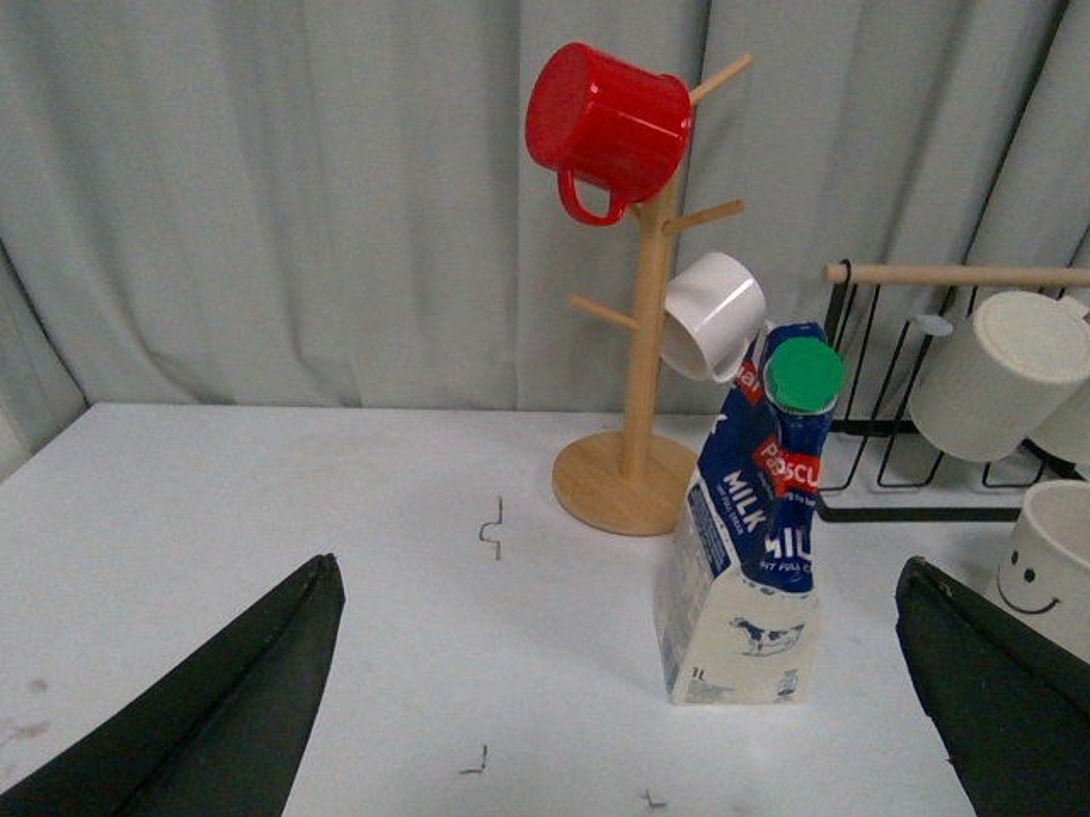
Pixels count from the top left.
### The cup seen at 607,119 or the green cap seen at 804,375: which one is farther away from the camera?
The cup.

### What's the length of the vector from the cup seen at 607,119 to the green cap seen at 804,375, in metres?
0.172 m.

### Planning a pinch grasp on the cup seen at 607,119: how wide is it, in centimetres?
9.0 cm.

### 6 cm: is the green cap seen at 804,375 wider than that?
Nope.

